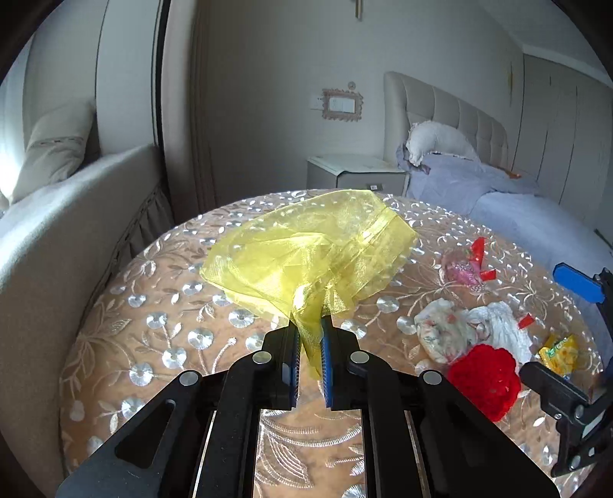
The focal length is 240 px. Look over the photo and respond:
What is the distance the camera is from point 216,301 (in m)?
0.233

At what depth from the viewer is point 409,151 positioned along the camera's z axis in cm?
115.7

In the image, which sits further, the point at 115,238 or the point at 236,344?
the point at 115,238

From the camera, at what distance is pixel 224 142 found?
109.0 cm

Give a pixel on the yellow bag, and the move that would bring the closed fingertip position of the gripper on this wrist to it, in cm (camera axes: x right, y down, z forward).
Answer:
(306, 252), offset (0.0, -3.7, -2.4)

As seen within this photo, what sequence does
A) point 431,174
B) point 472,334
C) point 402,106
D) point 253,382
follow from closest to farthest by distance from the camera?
point 253,382 → point 472,334 → point 431,174 → point 402,106

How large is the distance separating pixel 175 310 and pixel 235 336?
77 millimetres

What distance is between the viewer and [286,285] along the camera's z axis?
0.338 feet

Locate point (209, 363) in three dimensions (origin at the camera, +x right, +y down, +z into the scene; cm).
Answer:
(-8.3, 9.0, 17.4)

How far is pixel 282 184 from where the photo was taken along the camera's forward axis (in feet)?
4.465

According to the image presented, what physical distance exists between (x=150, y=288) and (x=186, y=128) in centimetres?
60.7

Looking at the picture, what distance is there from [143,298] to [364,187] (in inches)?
44.21

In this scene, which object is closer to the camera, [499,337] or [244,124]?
[499,337]

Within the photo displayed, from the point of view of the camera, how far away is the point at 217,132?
3.421ft

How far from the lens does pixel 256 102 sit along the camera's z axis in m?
1.030

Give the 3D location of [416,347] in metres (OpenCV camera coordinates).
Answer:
(0.102, 0.086, 0.195)

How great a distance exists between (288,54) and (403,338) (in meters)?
1.378

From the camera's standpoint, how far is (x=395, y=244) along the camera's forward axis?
0.401 feet
